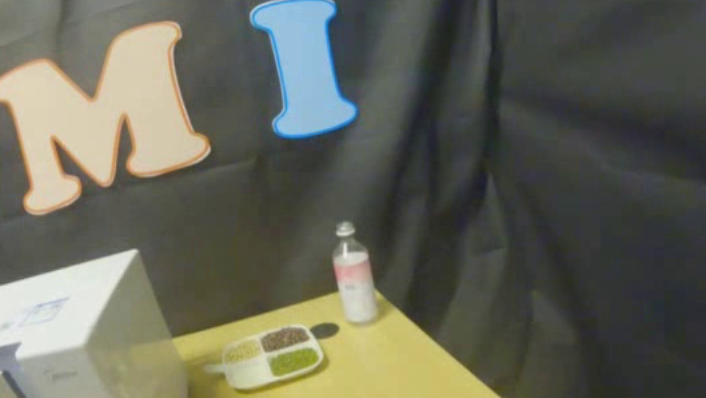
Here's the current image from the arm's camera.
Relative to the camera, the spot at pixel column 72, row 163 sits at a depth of 62.0 cm.
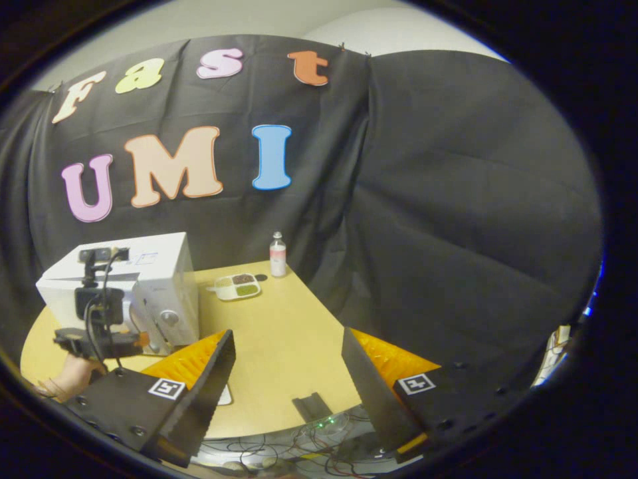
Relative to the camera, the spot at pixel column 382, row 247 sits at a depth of 81.4 cm.
